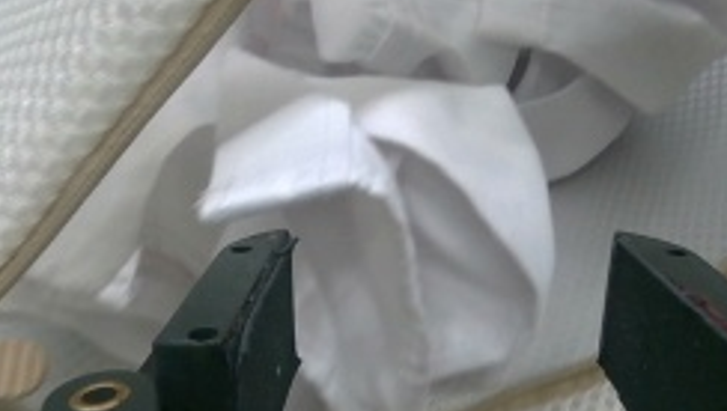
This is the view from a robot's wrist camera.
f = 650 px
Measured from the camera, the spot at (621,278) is 94 millimetres away.
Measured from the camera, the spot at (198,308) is 77 millimetres away.
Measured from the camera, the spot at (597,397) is 154 millimetres away.
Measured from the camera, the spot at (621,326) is 93 millimetres away.
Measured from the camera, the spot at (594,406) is 152 millimetres away.
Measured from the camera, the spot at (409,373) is 134 millimetres away.
